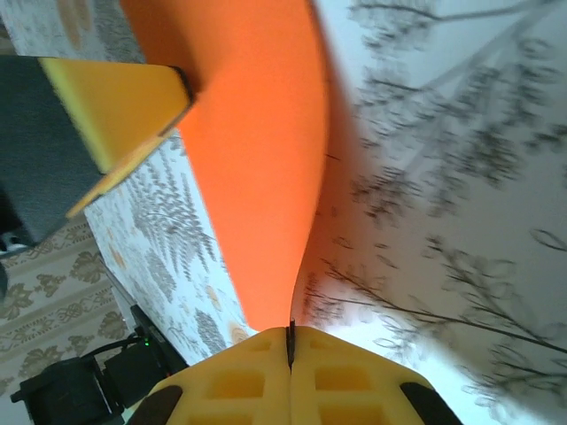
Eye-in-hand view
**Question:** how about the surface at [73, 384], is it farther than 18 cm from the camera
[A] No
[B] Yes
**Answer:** B

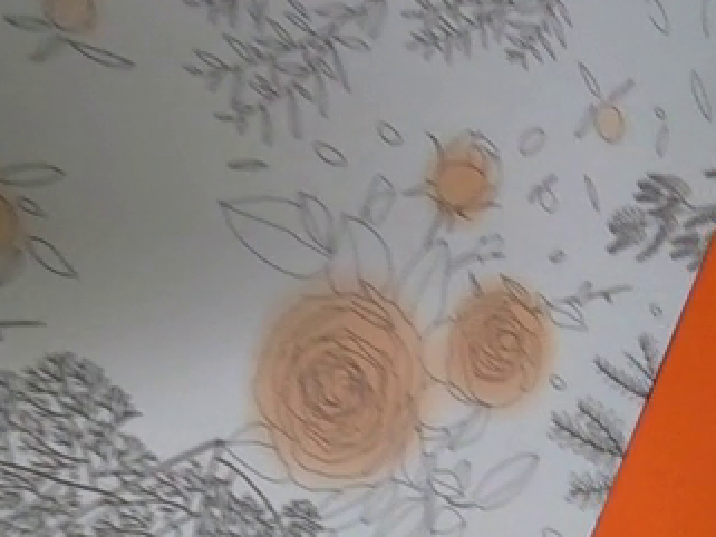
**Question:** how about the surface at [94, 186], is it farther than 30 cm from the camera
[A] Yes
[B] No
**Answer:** B

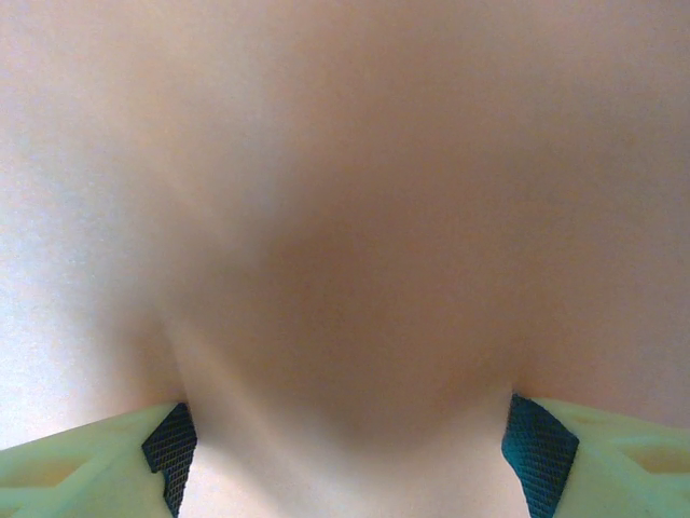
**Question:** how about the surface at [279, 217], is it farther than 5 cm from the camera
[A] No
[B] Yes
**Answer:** B

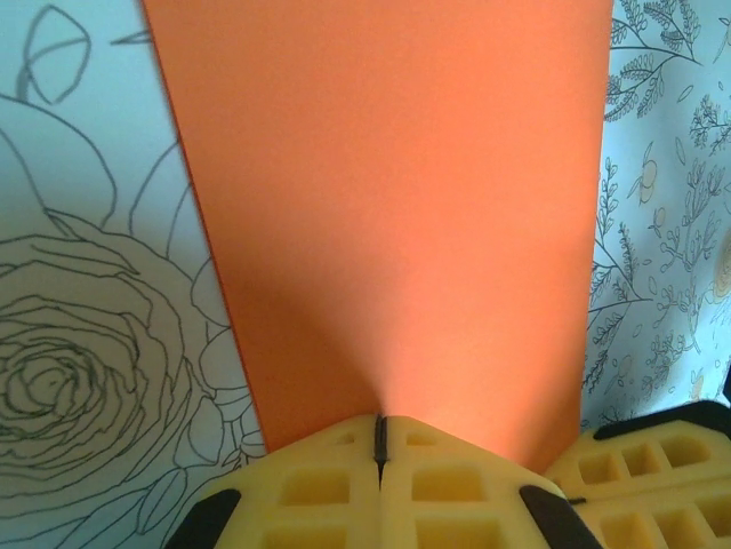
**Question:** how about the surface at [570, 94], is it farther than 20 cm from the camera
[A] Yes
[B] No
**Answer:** B

